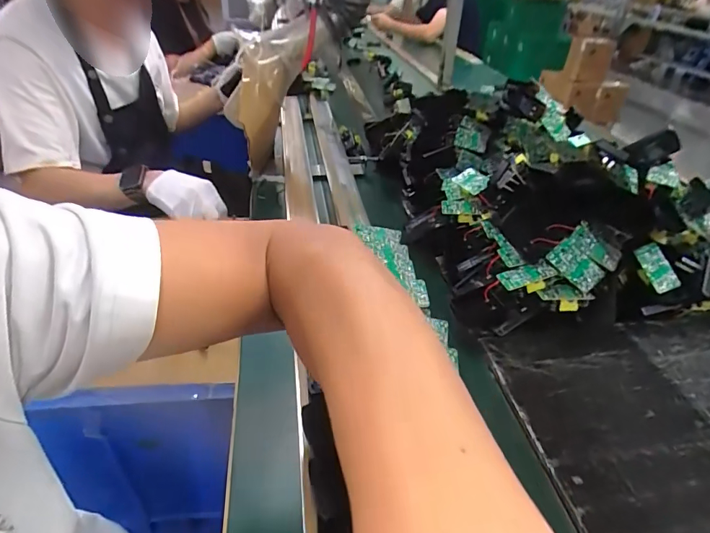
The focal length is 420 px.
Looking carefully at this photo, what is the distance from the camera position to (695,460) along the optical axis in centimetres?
40.0

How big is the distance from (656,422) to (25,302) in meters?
0.534

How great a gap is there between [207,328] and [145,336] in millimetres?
43

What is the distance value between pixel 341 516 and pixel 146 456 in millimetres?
362

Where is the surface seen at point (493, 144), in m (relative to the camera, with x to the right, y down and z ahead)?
(0.272, -0.238, 0.825)

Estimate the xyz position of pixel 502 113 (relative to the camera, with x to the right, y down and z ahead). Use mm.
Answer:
(286, -297, 816)

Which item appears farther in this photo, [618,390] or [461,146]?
[461,146]

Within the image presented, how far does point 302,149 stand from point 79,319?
70.7 centimetres

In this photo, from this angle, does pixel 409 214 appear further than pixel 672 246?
Yes

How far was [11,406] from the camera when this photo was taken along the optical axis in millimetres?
176

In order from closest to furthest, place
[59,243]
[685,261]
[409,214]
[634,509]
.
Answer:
[59,243] → [634,509] → [685,261] → [409,214]

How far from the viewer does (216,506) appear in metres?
0.634

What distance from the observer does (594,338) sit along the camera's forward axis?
1.676 feet

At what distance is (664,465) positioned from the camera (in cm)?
39.6

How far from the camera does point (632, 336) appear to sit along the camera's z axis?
0.527 metres

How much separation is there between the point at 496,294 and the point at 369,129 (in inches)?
21.38

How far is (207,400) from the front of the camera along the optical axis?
1.599 feet

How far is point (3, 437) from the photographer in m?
0.179

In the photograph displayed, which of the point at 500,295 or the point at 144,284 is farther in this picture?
the point at 500,295

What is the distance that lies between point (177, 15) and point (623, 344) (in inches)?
54.26

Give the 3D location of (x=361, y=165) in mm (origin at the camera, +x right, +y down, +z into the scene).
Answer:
(13, -211, 884)

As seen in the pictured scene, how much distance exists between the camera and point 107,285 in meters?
0.183

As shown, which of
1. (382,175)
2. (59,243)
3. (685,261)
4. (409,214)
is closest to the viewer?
(59,243)
